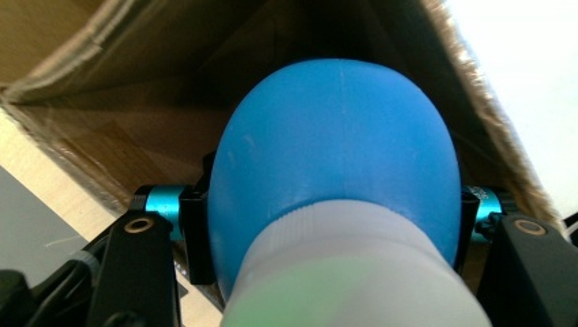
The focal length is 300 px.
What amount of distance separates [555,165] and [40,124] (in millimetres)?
337

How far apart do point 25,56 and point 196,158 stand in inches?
2.70

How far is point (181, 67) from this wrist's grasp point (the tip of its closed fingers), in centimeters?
11.3

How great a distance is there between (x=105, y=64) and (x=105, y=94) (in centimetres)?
2.3

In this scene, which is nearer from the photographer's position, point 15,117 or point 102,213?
point 15,117

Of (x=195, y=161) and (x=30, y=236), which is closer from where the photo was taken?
(x=195, y=161)

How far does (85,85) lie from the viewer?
0.288ft

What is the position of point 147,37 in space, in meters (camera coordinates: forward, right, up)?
(0.093, -0.045, 0.040)

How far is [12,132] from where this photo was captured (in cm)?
27.2

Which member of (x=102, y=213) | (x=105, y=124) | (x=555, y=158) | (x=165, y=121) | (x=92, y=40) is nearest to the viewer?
(x=92, y=40)

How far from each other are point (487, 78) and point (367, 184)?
217 millimetres

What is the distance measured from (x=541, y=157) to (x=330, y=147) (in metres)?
0.266

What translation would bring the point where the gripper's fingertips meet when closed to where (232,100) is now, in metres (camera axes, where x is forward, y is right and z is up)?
(0.125, -0.055, 0.059)

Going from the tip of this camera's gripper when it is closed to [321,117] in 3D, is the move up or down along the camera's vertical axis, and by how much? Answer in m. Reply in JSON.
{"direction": "up", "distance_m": 0.019}

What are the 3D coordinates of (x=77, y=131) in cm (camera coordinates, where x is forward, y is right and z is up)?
(8.3, -6.0, 0.9)

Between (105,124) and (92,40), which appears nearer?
(92,40)

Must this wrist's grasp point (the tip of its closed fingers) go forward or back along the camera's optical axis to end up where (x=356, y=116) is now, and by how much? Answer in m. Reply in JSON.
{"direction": "back", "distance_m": 0.040}

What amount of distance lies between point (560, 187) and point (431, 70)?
265 millimetres

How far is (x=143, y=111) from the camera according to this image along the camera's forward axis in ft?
0.396

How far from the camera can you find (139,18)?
77 millimetres

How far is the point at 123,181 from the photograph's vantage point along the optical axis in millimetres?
84

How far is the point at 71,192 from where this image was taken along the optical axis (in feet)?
0.950

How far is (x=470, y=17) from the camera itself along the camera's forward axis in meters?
0.213

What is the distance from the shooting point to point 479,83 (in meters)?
0.070

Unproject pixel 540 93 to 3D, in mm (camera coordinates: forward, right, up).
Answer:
(229, 196, 55)

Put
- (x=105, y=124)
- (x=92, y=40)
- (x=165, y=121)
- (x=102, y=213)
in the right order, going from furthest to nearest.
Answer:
(x=102, y=213) → (x=165, y=121) → (x=105, y=124) → (x=92, y=40)

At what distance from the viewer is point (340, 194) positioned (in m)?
0.070
